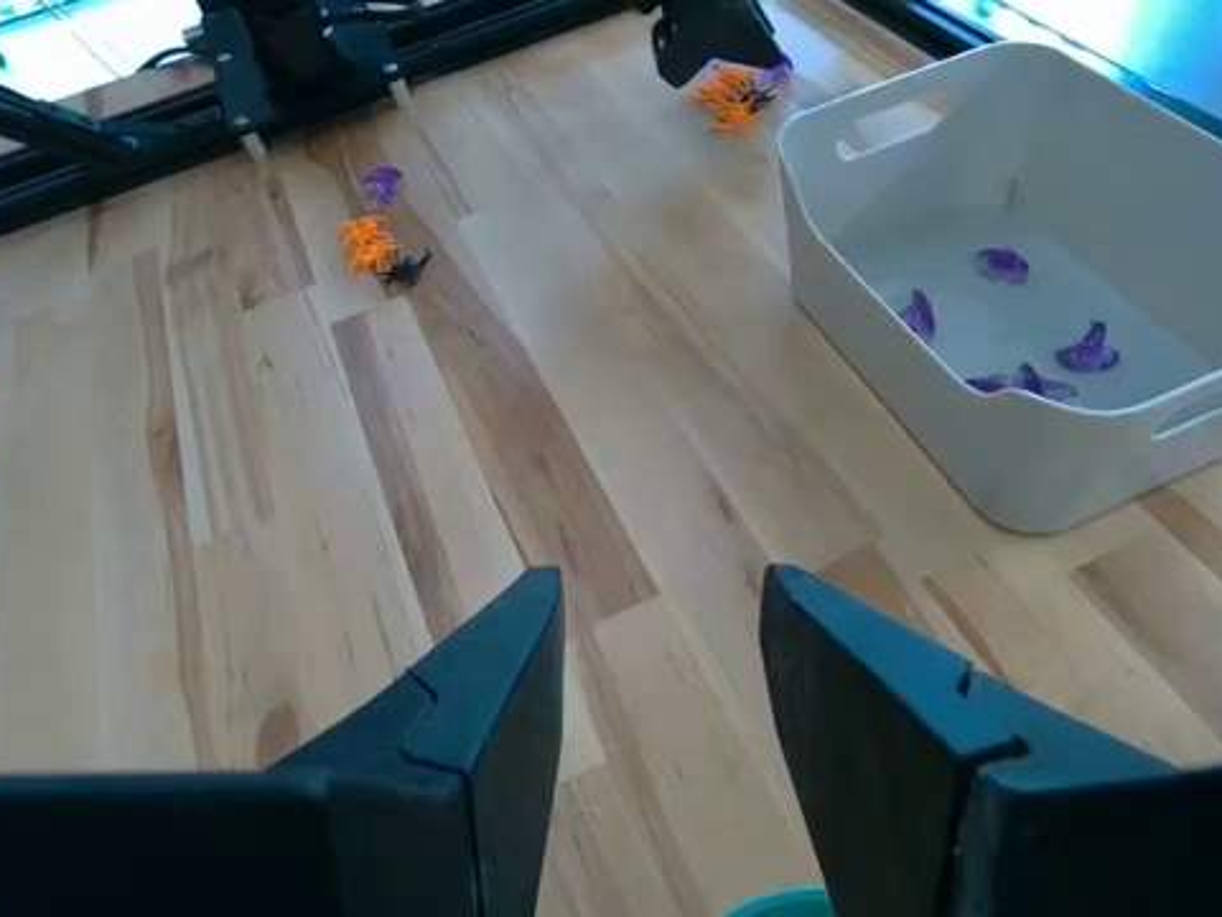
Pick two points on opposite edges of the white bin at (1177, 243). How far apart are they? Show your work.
Real size ≈ 15.5 cm
Edge pixels: (889, 404), (1184, 123)
Size in pixels = √((1184 − 889)² + (404 − 123)²) = 407 px
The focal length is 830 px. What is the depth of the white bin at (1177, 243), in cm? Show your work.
Depth = focal length × real size ÷ size in pixels = 830 × 15.5 ÷ 407 = 31.6 cm
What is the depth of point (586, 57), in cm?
58.2
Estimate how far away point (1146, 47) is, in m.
2.006
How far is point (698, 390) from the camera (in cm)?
38.0
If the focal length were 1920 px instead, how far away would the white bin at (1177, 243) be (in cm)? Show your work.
Depth = focal length × real size ÷ size in pixels = 1920 × 15.5 ÷ 407 = 73.1 cm
